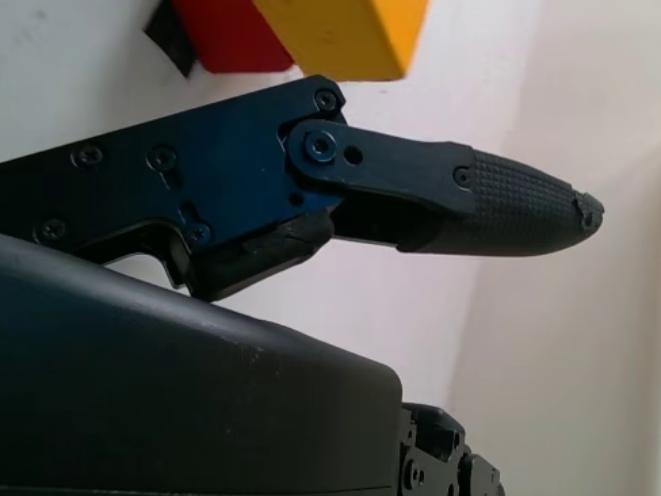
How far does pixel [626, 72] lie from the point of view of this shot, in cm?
82.9 cm.
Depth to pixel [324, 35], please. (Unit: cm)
20.3 cm.
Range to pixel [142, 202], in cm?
8.1 cm.
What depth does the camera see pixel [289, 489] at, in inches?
2.9 in.
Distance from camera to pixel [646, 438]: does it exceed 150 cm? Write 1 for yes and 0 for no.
0
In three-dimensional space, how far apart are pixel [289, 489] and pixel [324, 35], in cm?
17.3 cm.
